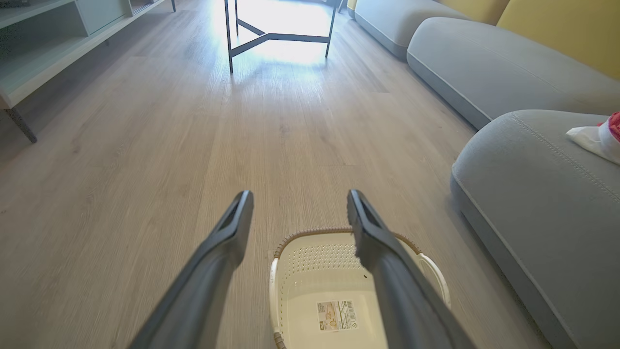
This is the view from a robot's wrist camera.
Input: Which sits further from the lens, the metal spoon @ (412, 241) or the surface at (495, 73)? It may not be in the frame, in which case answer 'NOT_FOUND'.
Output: NOT_FOUND
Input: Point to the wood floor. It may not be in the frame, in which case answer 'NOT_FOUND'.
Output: (145, 145)
